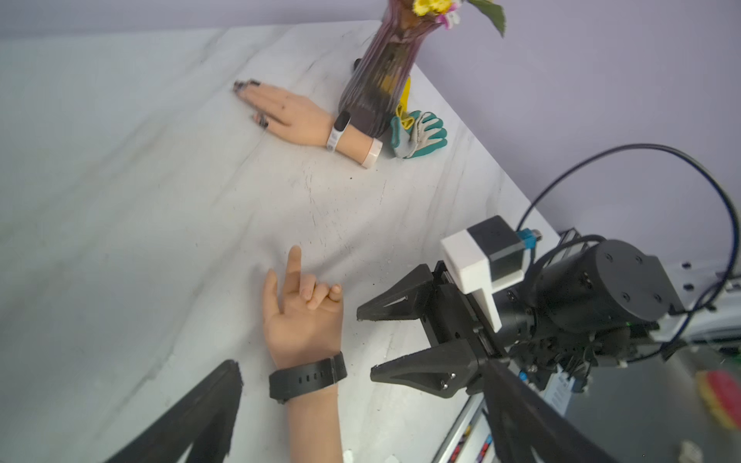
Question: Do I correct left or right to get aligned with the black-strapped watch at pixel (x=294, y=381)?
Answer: Left

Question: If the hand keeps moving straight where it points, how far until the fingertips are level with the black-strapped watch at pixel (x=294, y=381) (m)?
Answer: 0.085 m

